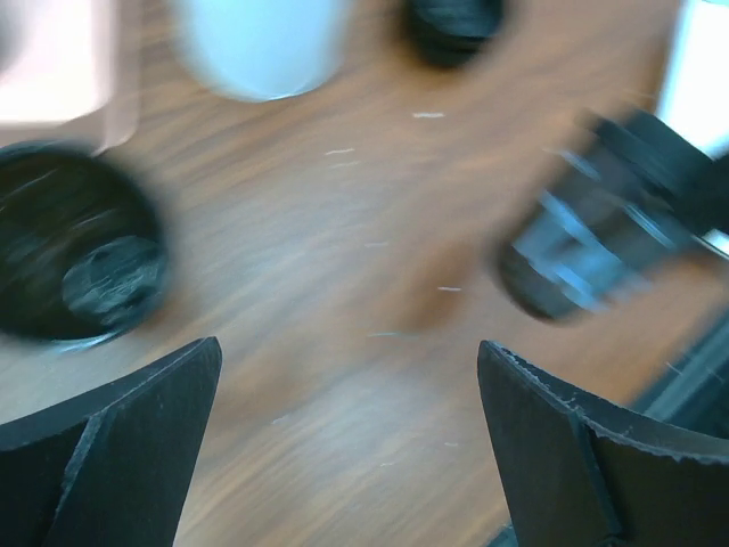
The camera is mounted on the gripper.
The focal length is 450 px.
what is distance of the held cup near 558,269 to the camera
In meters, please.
about 0.226 meters

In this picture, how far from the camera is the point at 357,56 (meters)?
about 0.341 meters

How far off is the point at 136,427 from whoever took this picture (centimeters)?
about 9.5 centimeters

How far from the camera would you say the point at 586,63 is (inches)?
about 16.0 inches

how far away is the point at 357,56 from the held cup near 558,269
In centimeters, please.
about 22.9 centimeters

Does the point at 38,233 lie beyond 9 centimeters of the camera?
yes

